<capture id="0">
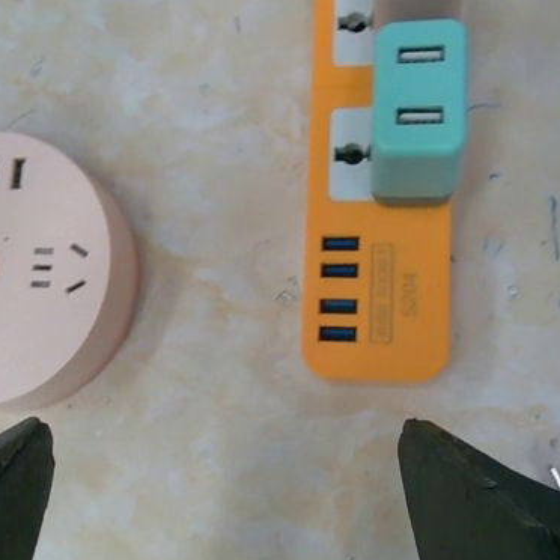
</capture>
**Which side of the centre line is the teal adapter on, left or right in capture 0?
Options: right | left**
right

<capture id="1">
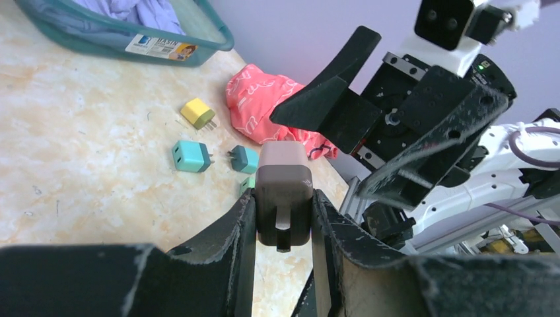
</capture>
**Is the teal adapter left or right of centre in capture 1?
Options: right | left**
left

